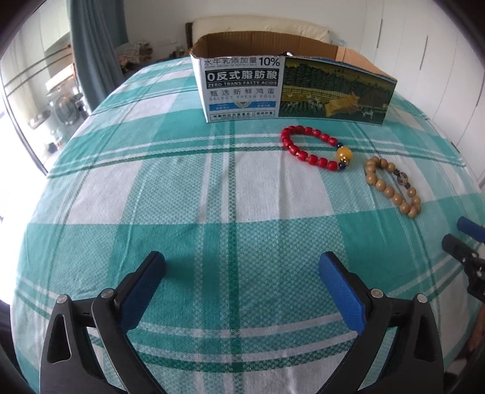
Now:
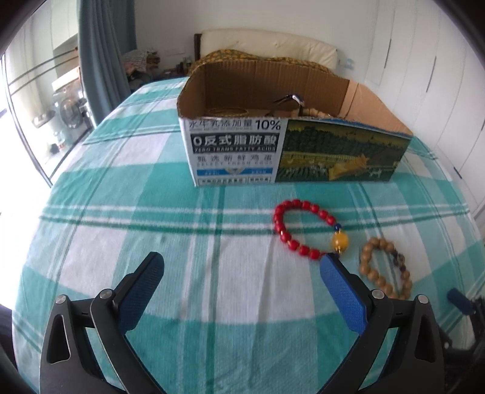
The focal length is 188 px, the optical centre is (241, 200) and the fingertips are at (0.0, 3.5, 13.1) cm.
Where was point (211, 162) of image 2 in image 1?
[222, 96]
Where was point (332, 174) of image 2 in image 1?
[328, 110]
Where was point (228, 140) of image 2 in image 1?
[236, 75]
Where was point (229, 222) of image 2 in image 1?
[241, 143]
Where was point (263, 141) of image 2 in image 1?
[266, 76]
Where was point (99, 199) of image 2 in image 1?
[112, 145]
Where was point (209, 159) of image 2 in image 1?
[220, 93]
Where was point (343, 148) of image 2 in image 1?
[334, 84]
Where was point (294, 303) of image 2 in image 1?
[312, 202]
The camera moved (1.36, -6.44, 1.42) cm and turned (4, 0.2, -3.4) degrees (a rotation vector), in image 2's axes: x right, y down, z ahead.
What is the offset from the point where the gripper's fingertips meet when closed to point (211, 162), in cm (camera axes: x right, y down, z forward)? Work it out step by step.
In image 1: (222, 96)
Lens distortion: too large to triangulate
Depth by eye ≈ 17.2 cm
Right of the camera = (x − centre x) × depth / focal length = (211 − 241) × 17.2 / 188 = -2.7 cm
Down from the camera = (y − centre y) × depth / focal length = (162 − 200) × 17.2 / 188 = -3.5 cm
From the fingertips = (right, down, depth) − fingertips = (-2.7, -3.5, 17.2) − (0.0, 3.5, 13.1) = (-2.7, -7.0, 4.1) cm
Would closing now pinch that exact spot? no
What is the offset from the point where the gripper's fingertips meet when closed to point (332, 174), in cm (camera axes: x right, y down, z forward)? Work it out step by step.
In image 1: (328, 110)
Lens distortion: too large to triangulate
Depth by eye ≈ 19.5 cm
Right of the camera ≈ 10.5 cm
Down from the camera ≈ -3.0 cm
From the fingertips = (right, down, depth) − fingertips = (10.5, -3.0, 19.5) − (0.0, 3.5, 13.1) = (10.5, -6.5, 6.4) cm
Would closing now pinch that exact spot? no
